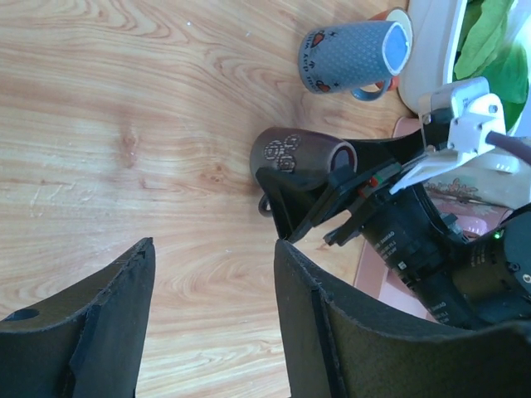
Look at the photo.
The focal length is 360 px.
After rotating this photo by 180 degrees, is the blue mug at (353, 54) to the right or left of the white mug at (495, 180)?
right
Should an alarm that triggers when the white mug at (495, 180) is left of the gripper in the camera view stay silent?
yes
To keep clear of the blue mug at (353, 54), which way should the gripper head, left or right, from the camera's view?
left
